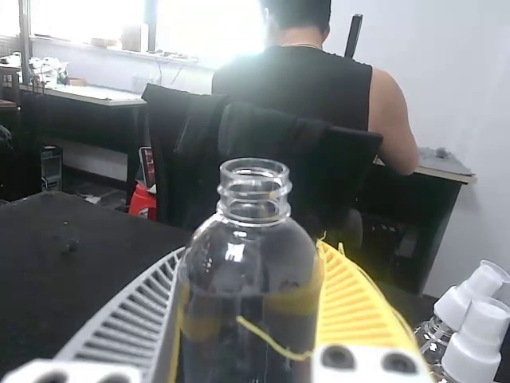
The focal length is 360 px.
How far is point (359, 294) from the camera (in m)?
0.100
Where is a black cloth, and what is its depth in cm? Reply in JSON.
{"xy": [72, 251], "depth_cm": 42.3}
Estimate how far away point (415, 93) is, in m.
1.532
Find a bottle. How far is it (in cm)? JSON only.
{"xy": [250, 274], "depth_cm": 9.6}
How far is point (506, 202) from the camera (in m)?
1.417
